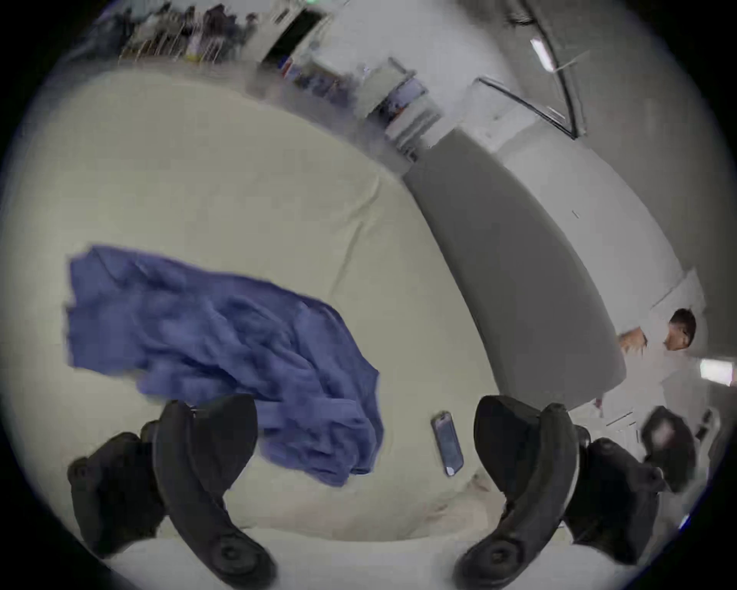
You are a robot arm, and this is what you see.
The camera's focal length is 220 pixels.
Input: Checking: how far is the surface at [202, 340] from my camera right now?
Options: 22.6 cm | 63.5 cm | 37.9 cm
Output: 22.6 cm
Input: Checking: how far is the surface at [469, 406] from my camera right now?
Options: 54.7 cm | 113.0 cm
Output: 54.7 cm
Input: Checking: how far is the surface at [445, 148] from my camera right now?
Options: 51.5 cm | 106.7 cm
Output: 106.7 cm
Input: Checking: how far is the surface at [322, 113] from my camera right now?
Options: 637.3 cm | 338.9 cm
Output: 338.9 cm
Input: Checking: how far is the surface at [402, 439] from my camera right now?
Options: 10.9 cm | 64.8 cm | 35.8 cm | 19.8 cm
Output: 35.8 cm
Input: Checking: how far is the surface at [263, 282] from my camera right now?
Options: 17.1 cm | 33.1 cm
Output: 33.1 cm
